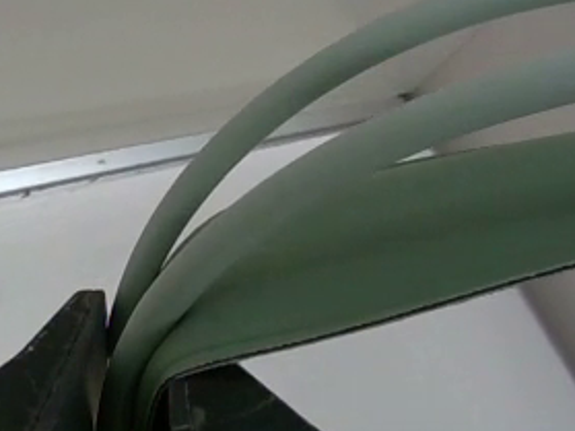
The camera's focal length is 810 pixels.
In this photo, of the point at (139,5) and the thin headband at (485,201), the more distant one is the point at (139,5).
